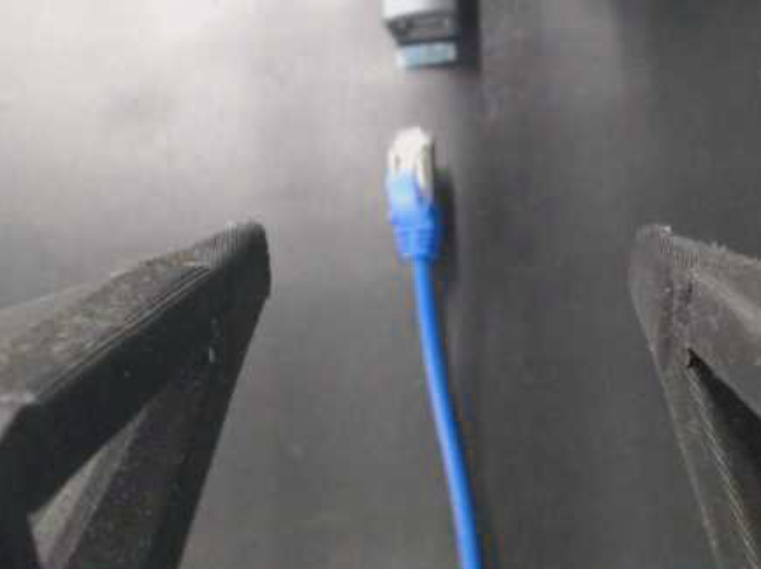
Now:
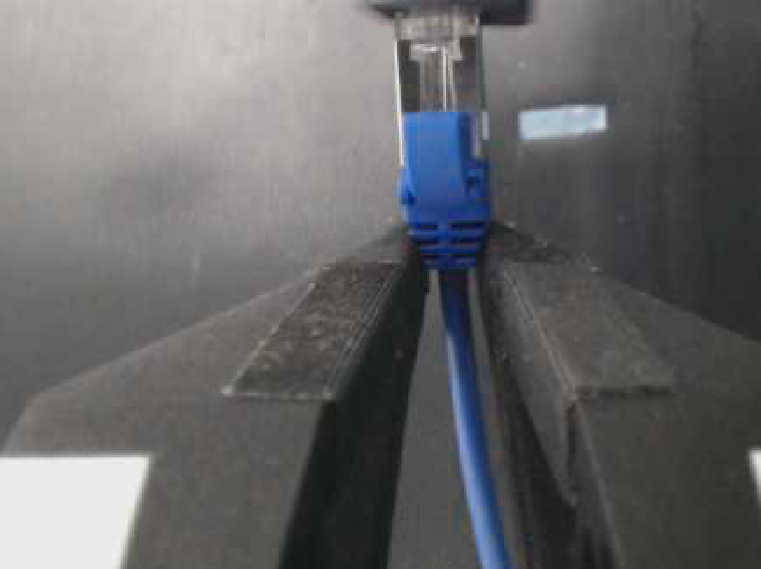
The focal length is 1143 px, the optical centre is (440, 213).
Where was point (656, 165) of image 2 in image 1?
[486, 78]
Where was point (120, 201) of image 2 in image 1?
[113, 113]
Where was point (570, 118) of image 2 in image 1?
[428, 48]
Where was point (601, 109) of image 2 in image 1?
[450, 42]
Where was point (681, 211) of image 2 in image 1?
[502, 108]
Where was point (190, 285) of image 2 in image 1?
[164, 168]
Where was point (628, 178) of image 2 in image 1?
[467, 87]
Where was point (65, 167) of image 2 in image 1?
[73, 91]
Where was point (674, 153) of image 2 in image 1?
[498, 70]
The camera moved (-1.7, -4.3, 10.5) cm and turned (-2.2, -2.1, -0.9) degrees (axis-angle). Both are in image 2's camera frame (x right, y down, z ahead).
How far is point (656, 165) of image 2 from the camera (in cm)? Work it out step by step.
Match in image 1: (486, 78)
Lens distortion: small
With the camera's turn undone = (486, 78) rotated by (2.2, 2.1, 0.9) degrees = (531, 34)
Shift in y = 34 - 165 = -131 px
Pixels from centre = 34 - 213 = -179 px
Depth = (focal length * move down - pixels from centre * move ahead) / shift = (1143 * (-4.3) - (-179) * 10.5) / (-131) = (-4914.9 - (-1879.5)) / (-131) = -3035.4 / (-131) = 23.2 cm
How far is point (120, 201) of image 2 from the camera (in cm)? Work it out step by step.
Match in image 1: (113, 113)
Lens distortion: small
With the camera's turn undone = (113, 113) rotated by (2.2, 2.1, 0.9) degrees = (159, 65)
Shift in y = 65 - 201 = -136 px
Pixels from centre = 65 - 213 = -148 px
Depth = (focal length * move down - pixels from centre * move ahead) / shift = (1143 * (-4.3) - (-148) * 10.5) / (-136) = (-4914.9 - (-1554)) / (-136) = -3360.9 / (-136) = 24.7 cm
